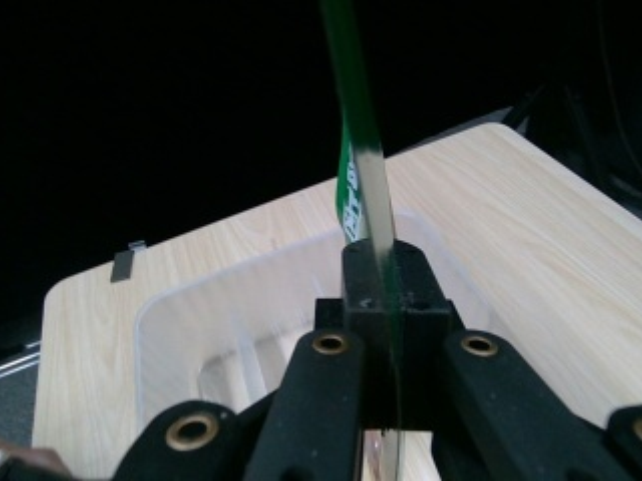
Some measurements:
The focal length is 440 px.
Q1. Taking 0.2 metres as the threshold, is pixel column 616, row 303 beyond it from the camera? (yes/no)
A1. yes

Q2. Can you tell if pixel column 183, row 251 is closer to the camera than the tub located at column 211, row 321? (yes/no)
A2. no

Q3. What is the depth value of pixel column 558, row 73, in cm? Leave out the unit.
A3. 129.0

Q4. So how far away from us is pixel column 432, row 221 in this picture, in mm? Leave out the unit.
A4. 477

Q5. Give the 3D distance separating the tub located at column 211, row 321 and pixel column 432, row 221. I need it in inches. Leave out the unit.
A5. 10.1

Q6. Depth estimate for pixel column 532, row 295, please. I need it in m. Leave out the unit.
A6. 0.392

